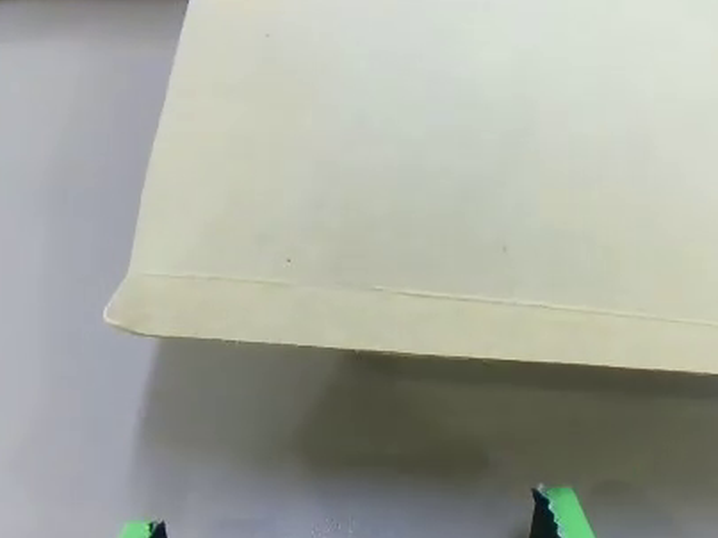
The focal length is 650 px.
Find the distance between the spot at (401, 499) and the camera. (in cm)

15.0

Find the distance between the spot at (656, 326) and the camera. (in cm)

12.0

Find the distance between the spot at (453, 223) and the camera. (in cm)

12.9

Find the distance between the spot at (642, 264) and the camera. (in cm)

12.7

